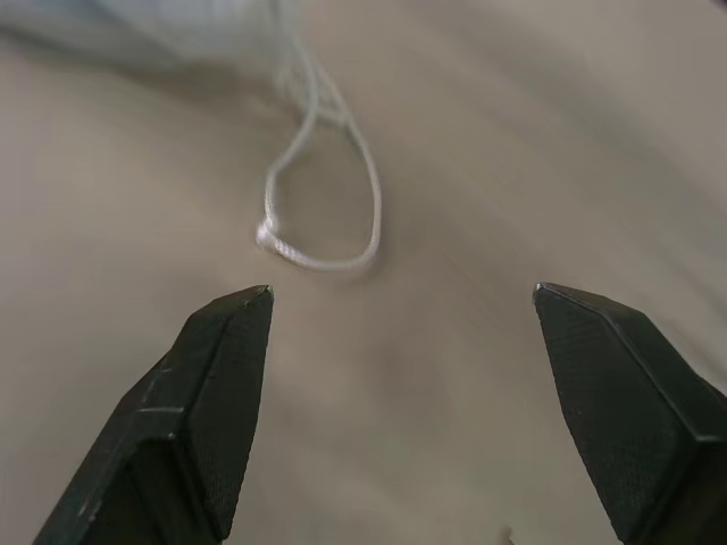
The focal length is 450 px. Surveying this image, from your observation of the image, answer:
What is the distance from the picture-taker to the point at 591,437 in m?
0.08

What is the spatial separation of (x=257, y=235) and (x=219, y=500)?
0.09 meters

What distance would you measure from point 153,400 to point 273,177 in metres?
0.11

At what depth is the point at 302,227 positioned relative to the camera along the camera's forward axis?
0.487ft

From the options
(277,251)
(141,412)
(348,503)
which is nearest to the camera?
(141,412)

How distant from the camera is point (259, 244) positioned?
13.8 centimetres

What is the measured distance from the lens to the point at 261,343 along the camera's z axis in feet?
0.28

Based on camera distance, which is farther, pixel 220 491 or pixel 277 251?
pixel 277 251

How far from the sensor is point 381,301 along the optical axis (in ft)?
0.47

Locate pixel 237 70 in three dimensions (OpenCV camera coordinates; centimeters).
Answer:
(-4.9, -8.0, 17.4)

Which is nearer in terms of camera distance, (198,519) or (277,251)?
(198,519)

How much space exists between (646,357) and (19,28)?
0.20 meters

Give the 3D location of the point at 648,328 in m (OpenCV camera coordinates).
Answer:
(0.046, 0.009, 0.072)

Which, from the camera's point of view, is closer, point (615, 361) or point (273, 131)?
point (615, 361)

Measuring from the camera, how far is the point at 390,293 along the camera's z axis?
0.14 metres

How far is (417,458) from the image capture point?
107 mm

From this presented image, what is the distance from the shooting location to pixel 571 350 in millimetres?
85

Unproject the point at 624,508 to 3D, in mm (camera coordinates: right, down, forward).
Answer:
(40, 36, 68)

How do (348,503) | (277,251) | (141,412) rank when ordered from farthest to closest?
(277,251) > (348,503) > (141,412)

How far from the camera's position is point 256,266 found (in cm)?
13.2

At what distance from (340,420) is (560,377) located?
0.159ft
